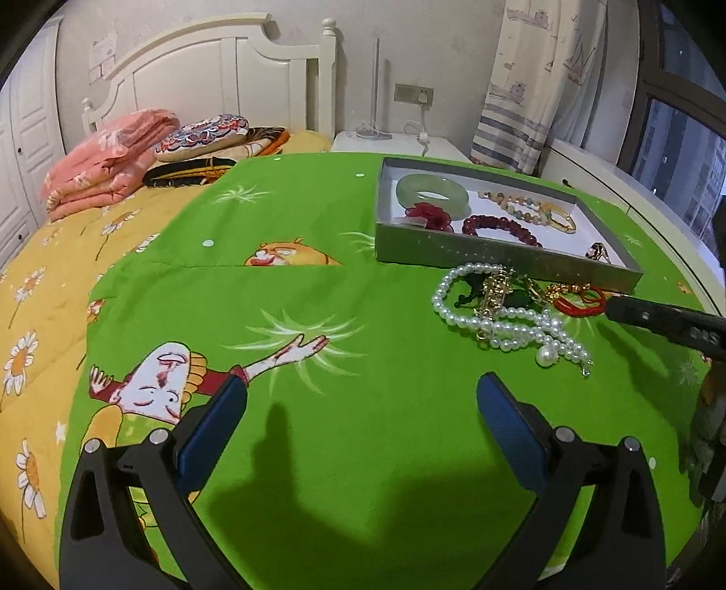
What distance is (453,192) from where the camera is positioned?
285mm

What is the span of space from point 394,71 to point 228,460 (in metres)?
1.372

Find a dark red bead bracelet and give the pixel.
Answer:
[501, 223]

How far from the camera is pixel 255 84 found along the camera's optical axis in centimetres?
91.1

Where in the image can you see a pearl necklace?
[507, 312]

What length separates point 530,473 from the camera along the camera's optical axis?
61 mm

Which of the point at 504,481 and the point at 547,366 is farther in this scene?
the point at 547,366

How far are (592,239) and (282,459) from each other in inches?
15.94

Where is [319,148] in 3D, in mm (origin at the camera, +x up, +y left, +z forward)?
(574, 164, 951)

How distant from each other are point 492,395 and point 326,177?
0.318m

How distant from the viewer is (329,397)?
0.452ft

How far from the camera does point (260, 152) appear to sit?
0.849 m

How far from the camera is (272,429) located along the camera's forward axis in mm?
124

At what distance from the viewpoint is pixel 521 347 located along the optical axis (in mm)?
161

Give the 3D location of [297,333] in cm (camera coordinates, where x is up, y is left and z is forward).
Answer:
(-2.1, 3.9, 16.4)

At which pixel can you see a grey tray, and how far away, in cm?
(499, 258), 19.6 cm

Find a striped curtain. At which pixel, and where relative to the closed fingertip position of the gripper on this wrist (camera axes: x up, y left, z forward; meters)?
(521, 91), offset (0.793, -0.585, 0.556)

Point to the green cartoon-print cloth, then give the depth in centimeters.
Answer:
[317, 295], 18.6 centimeters

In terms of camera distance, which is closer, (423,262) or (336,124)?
(423,262)

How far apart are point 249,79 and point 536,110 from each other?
1.161 meters

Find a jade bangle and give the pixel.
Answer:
[431,193]

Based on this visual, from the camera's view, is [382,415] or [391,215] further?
[391,215]

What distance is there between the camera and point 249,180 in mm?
326
